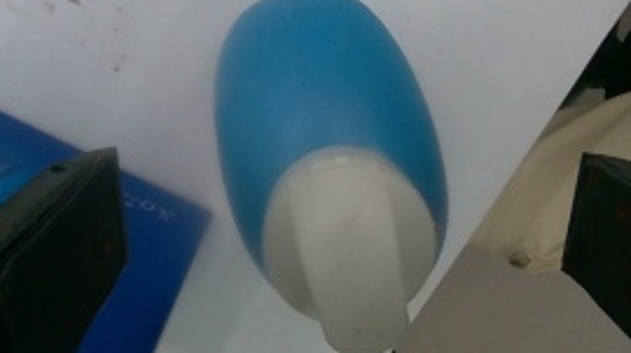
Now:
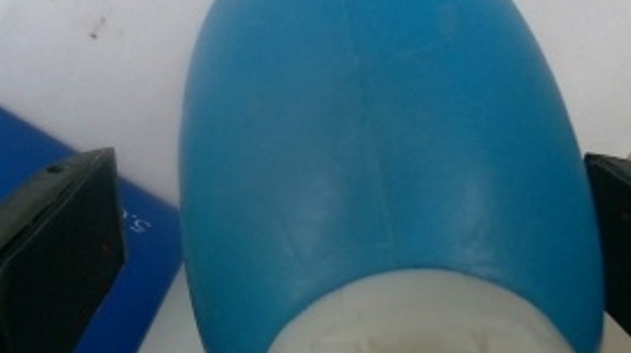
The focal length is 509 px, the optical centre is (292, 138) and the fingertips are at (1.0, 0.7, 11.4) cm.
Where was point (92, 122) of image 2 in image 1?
[120, 138]
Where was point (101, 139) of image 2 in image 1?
[128, 149]
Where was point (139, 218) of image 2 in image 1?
[166, 211]
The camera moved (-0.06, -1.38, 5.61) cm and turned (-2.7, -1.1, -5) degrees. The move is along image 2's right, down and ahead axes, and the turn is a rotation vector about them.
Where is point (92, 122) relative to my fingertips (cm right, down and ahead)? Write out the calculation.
In image 1: (120, 138)
Lens distortion: small
Corrected for the turn = (120, 138) rotated by (2.7, 1.1, 5) degrees = (132, 100)
Parallax in x = 132 - 92 = 40 px
Pixels from centre = 132 - 292 = -160 px
Depth = (focal length * move right - pixels from centre * move ahead) / parallax = (509 * (-0.06) - (-160) * 5.61) / 40 = (-30.54 - (-897.6)) / 40 = 867.06 / 40 = 21.7 cm
Right of the camera = (x - centre x) * depth / focal length = (92 - 292) * 21.7 / 509 = -8.5 cm
Down from the camera = (y - centre y) * depth / focal length = (122 - 138) * 21.7 / 509 = -0.7 cm
From the fingertips = (right, down, depth) - fingertips = (-8.5, -0.7, 21.7) - (1.0, 0.7, 11.4) = (-9.5, -1.4, 10.3) cm
Between the fingers? no
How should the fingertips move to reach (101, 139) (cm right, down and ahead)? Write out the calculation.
In image 1: (128, 149)
Lens distortion: small
Corrected for the turn = (128, 149) rotated by (2.7, 1.1, 5) degrees = (139, 111)
Parallax in x = 139 - 101 = 38 px
Pixels from centre = 139 - 292 = -153 px
Depth = (focal length * move right - pixels from centre * move ahead) / parallax = (509 * (-0.06) - (-153) * 5.61) / 38 = (-30.54 - (-858.33)) / 38 = 827.79 / 38 = 21.8 cm
Right of the camera = (x - centre x) * depth / focal length = (101 - 292) * 21.8 / 509 = -8.2 cm
Down from the camera = (y - centre y) * depth / focal length = (139 - 138) * 21.8 / 509 = 0.0 cm
From the fingertips = (right, down, depth) - fingertips = (-8.2, 0.0, 21.8) - (1.0, 0.7, 11.4) = (-9.2, -0.7, 10.4) cm
Between the fingers? no
